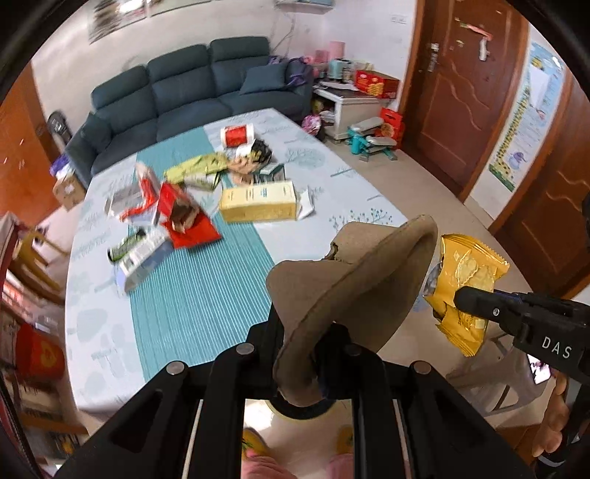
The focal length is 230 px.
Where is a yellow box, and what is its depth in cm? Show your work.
Position in the image: (258, 200)
Edges: (220, 205), (296, 199)
Span in pixels = sqrt((296 - 220)^2 + (205 - 199)^2) = 76 px
Real span: about 11.4 cm
Distance from the camera = focal length * real span / span in pixels = 230 * 11.4 / 76 = 34.5 cm
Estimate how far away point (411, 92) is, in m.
1.388
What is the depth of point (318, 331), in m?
0.072
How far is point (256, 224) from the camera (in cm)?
35.5
